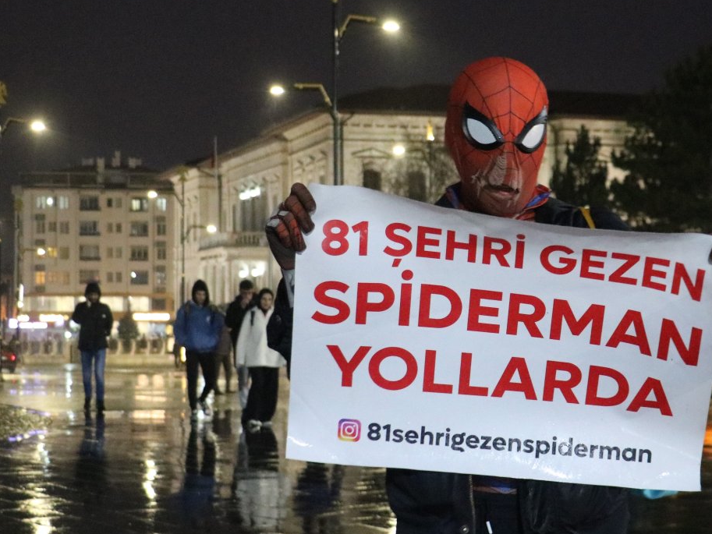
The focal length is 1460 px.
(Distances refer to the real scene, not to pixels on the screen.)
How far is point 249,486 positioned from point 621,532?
9.23 meters

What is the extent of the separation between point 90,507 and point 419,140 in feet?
210

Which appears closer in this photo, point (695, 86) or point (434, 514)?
point (434, 514)

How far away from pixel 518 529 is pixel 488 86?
0.98m

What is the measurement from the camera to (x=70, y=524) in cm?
988

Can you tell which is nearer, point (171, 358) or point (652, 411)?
point (652, 411)

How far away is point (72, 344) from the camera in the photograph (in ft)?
182

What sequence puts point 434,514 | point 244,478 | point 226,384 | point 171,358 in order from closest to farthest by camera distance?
point 434,514
point 244,478
point 226,384
point 171,358

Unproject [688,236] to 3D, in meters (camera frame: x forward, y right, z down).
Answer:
(3.34, 0.77, -0.07)

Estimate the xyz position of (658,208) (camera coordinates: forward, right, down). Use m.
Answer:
(58.62, 12.24, -2.38)

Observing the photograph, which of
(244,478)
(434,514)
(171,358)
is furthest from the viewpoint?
(171,358)

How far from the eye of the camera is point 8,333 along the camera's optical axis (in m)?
70.9

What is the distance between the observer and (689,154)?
58.5 m

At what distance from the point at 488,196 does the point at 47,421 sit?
1783cm

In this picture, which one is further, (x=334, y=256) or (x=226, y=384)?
(x=226, y=384)

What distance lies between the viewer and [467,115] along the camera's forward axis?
3.26 metres

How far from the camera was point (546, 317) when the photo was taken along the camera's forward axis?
336cm

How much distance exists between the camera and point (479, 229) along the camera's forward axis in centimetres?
330

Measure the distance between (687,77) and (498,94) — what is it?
58443mm

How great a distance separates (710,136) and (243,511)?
51084mm

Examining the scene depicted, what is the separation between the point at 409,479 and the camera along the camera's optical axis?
317 cm

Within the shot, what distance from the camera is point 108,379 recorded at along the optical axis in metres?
37.5

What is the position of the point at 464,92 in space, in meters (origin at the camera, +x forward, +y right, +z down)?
(3.30, 0.25, -0.39)
